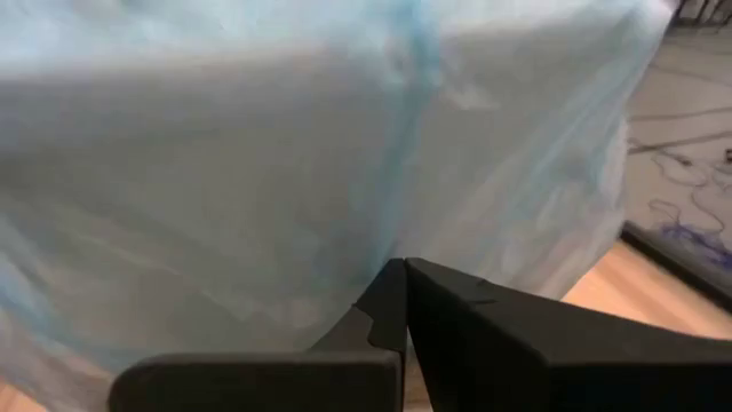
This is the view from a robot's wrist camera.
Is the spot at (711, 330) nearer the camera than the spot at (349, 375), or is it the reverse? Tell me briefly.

Looks like the spot at (349, 375).

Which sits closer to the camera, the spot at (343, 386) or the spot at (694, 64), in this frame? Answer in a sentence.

The spot at (343, 386) is closer.

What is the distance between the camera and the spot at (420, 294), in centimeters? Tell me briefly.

Roughly 8.0 cm from the viewpoint.

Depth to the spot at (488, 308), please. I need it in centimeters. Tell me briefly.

Around 6.1 cm.

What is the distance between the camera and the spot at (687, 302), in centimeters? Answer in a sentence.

I'd say 39.3 cm.

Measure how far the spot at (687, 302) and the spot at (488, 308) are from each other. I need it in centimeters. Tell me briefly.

Roughly 47.2 cm in a straight line.

